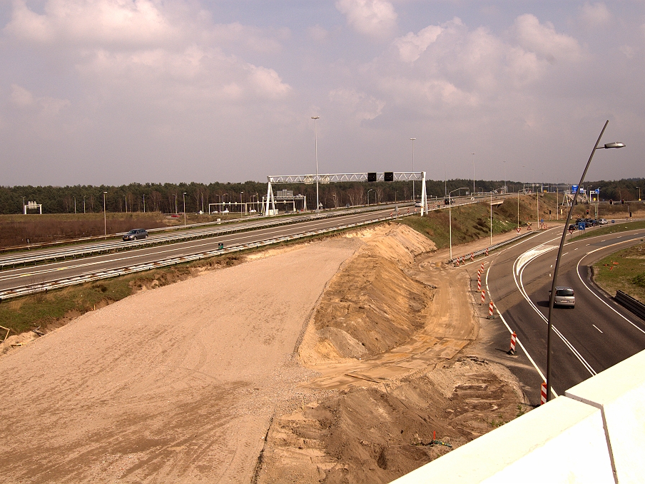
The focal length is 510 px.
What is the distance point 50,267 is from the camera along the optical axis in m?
41.0

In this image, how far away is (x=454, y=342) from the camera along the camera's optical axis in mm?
31031

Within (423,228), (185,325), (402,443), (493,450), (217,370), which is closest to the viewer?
(493,450)

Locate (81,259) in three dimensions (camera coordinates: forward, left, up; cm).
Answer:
(4493, 2118, -155)

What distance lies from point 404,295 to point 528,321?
34.2ft

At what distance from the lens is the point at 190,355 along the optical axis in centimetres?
2493

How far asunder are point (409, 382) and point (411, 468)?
6843 millimetres

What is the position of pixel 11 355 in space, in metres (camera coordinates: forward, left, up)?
(24.41, 14.81, -5.43)

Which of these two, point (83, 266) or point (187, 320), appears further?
point (83, 266)

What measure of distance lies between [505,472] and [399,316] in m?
32.3

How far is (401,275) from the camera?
47579mm

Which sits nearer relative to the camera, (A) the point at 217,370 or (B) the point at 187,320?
(A) the point at 217,370

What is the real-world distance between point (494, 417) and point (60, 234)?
2824 inches

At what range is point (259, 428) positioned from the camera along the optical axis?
17.4 metres

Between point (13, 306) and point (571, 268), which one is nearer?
point (13, 306)

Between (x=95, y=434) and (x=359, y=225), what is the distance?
53.0 meters

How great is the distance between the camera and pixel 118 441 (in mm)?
16729

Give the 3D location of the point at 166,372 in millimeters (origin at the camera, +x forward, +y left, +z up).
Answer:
(23019, 7046, -5894)

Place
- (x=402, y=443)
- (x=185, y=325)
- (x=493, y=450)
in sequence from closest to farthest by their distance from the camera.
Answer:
(x=493, y=450) < (x=402, y=443) < (x=185, y=325)

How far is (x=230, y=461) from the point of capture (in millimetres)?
15526

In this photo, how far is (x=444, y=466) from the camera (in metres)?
3.90

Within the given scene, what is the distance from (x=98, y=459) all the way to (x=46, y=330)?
1468 cm

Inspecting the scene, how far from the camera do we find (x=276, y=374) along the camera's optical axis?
2314 centimetres
